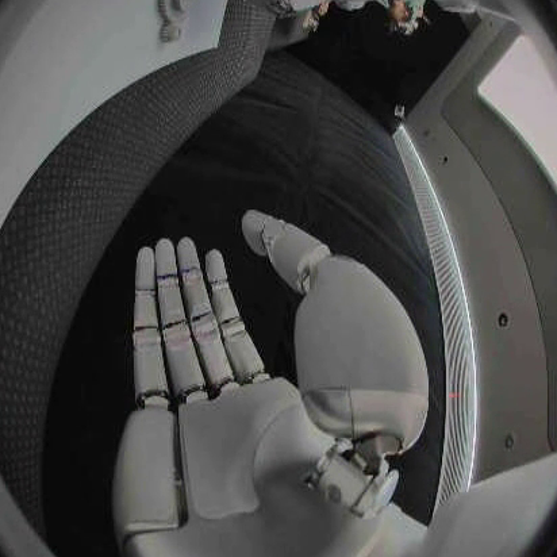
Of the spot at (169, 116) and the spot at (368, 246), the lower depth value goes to the spot at (169, 116).
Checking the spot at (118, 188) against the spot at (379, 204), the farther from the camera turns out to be the spot at (379, 204).
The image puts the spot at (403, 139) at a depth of 2107 mm.
